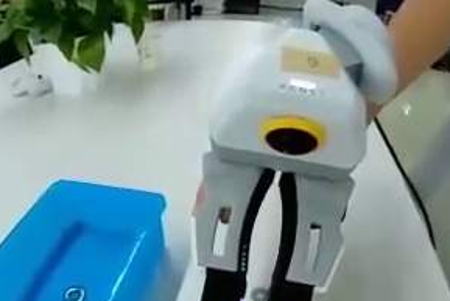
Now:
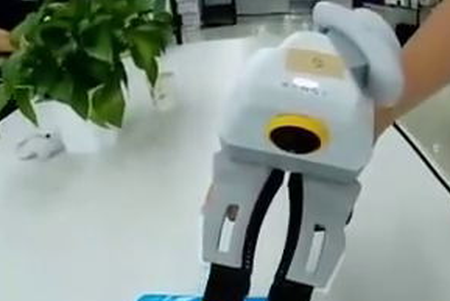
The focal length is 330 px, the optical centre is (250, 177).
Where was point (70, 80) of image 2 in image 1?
[60, 25]
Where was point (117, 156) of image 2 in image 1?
[98, 101]
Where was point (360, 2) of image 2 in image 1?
[377, 7]
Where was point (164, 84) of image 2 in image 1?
[151, 45]
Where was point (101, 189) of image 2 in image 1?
[71, 121]
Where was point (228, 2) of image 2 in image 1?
out of view
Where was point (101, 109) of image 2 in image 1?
[84, 54]
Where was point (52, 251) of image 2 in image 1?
[15, 162]
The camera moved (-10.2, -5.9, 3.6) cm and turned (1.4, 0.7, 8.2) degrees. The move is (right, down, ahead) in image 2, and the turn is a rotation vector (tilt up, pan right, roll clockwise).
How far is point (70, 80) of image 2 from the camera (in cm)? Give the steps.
Same point in image 1: (60, 25)
Lens distortion: too large to triangulate
Depth ≈ 44.5 cm
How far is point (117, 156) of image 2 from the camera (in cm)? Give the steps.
Same point in image 1: (98, 101)
Lens distortion: too large to triangulate
Depth ≈ 57.5 cm
